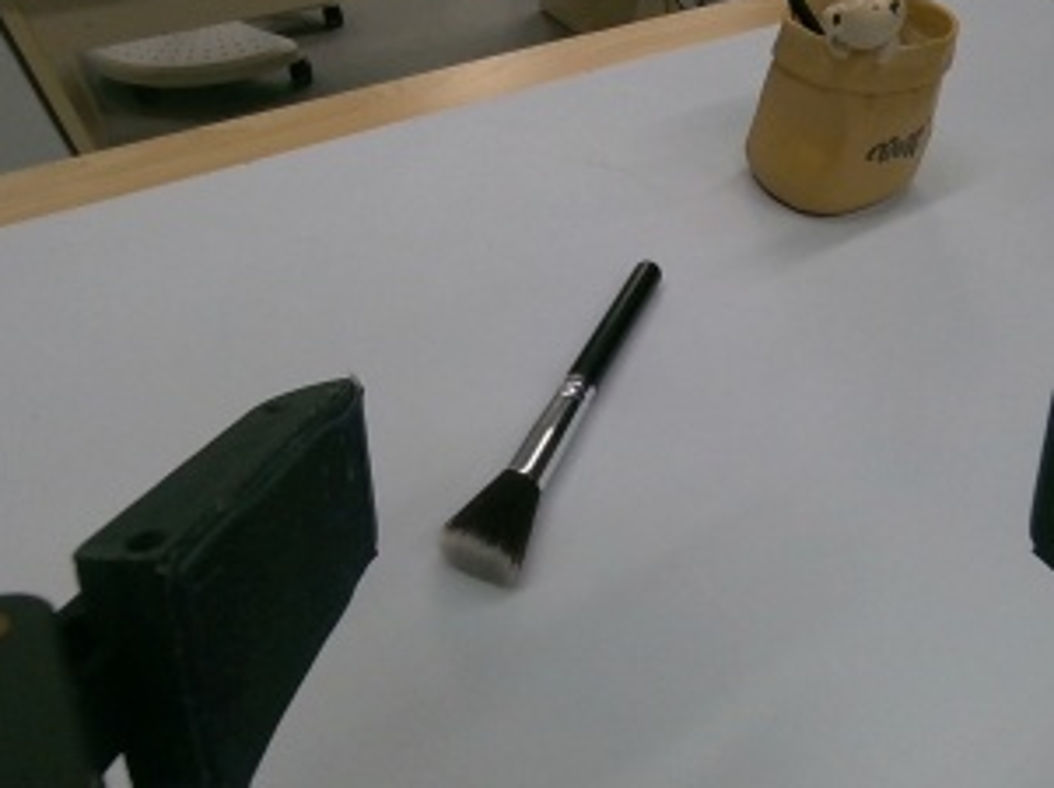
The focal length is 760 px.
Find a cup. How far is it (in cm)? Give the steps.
Pixel: (849, 103)
Edges: (768, 76), (930, 123)
Size in the image = sqrt((930 - 768)^2 + (123 - 76)^2) = 169 px
True size: about 7.4 cm
Distance from the camera = focal length * true size / size in the image = 760 * 7.4 / 169 = 33.3 cm
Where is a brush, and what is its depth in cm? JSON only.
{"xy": [484, 534], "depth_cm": 21.5}
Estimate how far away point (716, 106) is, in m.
0.433
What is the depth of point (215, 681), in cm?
6.3
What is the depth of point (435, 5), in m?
2.176
